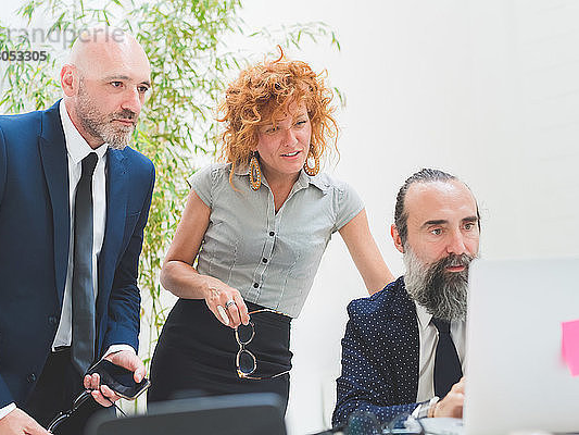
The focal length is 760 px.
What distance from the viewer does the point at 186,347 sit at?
247 cm

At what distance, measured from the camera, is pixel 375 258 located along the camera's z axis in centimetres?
257

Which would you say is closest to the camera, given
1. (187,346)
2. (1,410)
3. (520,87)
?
(1,410)

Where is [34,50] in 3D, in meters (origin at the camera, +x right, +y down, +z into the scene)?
(-1.20, -0.78, 3.58)

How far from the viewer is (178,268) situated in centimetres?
242

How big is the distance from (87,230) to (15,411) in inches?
19.5

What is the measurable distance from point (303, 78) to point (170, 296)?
183 centimetres

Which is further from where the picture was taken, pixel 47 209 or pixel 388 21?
pixel 388 21

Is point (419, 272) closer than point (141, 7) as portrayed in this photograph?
Yes

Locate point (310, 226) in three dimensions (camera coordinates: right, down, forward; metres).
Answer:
(0.07, 0.03, 2.49)

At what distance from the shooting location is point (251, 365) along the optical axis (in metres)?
2.43

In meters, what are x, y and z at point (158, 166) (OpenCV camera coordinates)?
(-0.60, -0.23, 3.50)

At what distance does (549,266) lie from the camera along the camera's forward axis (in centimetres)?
131

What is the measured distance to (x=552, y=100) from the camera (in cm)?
400

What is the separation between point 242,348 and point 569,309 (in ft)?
4.26

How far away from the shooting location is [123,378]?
205 cm

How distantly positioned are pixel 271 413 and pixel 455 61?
11.8 feet

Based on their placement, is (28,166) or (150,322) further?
(150,322)

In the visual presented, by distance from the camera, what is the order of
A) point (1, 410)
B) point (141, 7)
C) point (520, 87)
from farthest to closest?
point (520, 87) > point (141, 7) > point (1, 410)

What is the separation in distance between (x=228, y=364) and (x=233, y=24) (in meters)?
2.28

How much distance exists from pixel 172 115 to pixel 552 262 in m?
2.64

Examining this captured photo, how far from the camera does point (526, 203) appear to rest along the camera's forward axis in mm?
4156

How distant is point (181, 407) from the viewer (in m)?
1.12
